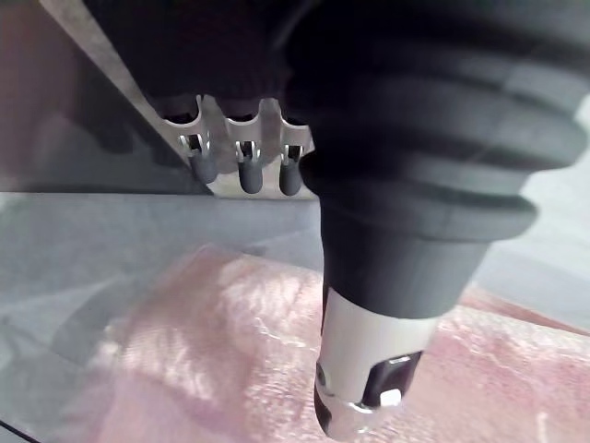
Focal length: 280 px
point <52, 343> camera range:
0.212 m
which nearer point <465, 343> vs point <8, 244>:
point <465, 343>
farthest of point <239, 372> and point <474, 374>:
point <239, 372>
distance camera to point <489, 118>:
0.043 m
depth of point <394, 279>:
0.060 m
measured distance point <239, 372> to point <465, 343>:
0.129 m
point <394, 279> / point <474, 374> distance:
0.120 m
